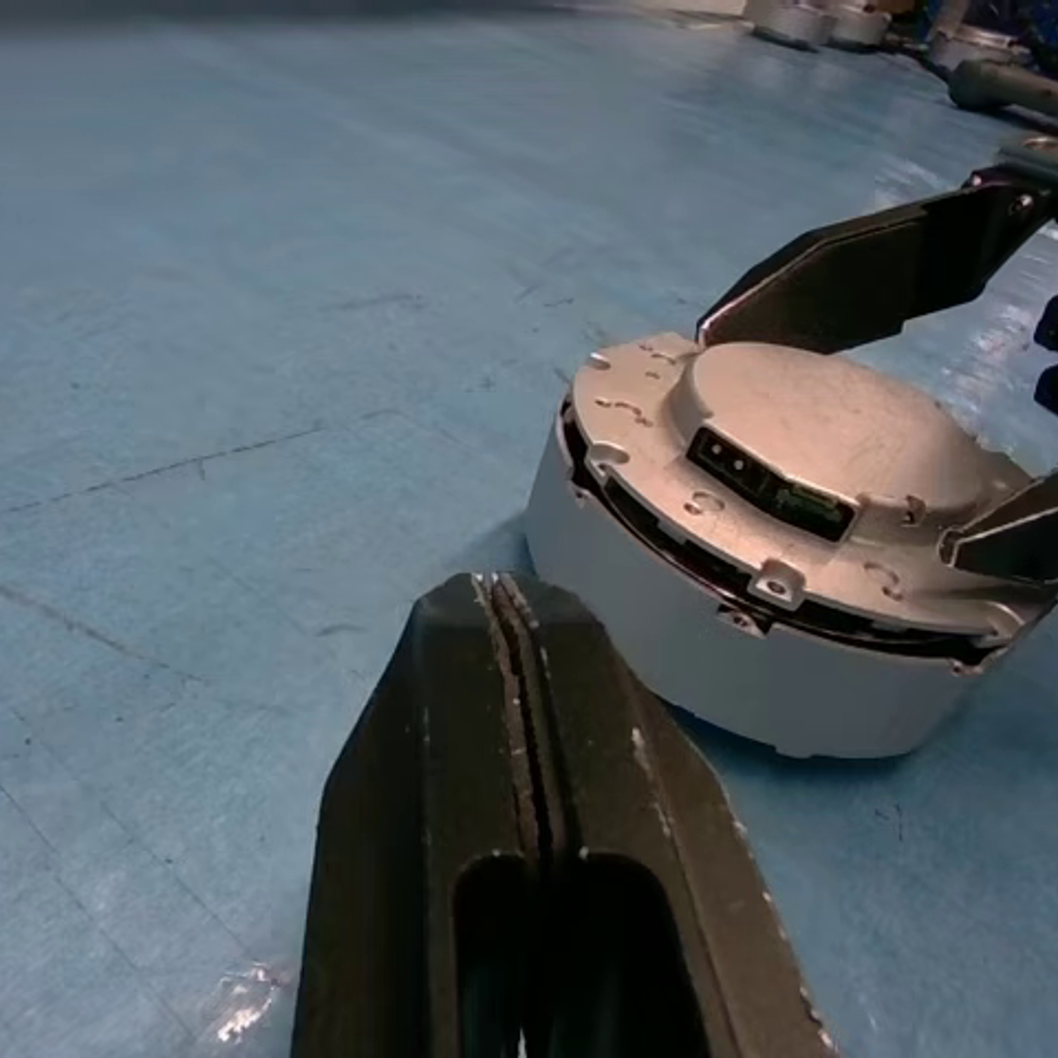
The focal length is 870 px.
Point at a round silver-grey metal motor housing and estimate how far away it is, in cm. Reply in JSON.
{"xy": [743, 501], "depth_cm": 14.3}
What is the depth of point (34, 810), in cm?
12.0
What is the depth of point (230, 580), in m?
0.162
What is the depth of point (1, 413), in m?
0.189
